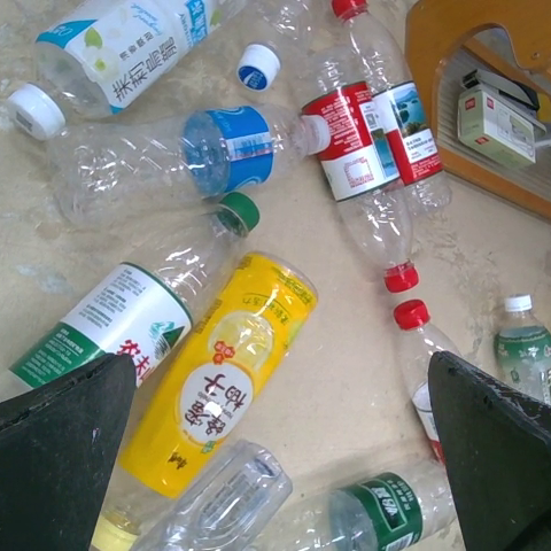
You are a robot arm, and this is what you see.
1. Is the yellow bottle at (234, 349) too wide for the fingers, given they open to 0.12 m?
no
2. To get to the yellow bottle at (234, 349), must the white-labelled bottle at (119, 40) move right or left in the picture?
right
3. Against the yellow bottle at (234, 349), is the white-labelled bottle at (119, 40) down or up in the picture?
up
